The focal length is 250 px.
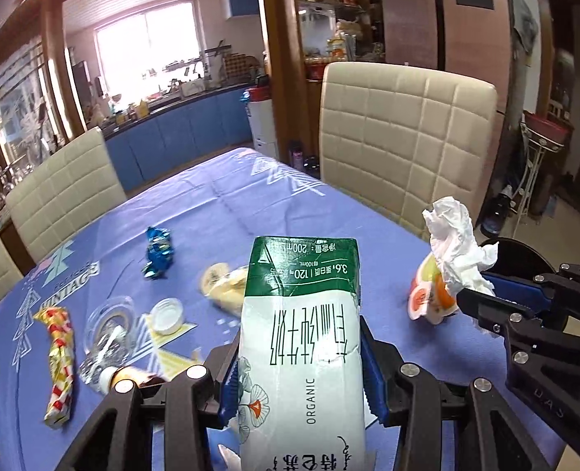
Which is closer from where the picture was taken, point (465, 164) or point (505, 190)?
point (465, 164)

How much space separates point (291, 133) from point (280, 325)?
207.3 centimetres

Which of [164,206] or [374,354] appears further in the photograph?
[164,206]

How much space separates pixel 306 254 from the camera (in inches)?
4.01

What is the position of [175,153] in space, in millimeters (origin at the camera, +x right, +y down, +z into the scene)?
(-1348, -985, 2673)

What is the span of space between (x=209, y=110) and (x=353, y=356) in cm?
313.3

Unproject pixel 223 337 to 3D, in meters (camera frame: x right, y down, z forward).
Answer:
(-0.063, 0.094, 0.216)

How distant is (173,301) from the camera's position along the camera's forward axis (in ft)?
0.80

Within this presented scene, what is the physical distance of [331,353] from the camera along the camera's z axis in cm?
7.6

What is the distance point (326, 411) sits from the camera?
0.212ft

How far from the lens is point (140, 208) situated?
452 millimetres

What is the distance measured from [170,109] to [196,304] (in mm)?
2912

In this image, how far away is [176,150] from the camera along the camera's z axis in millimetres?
2666

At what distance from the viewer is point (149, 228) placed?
0.33 meters

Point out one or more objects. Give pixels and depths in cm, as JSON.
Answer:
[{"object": "bottle cap", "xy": [166, 314], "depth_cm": 23.5}, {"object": "milk carton", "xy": [301, 350], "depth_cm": 7.8}]

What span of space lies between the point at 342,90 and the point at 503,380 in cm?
57.5

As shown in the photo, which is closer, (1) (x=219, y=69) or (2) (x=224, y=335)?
(2) (x=224, y=335)

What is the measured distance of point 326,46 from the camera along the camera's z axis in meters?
1.63
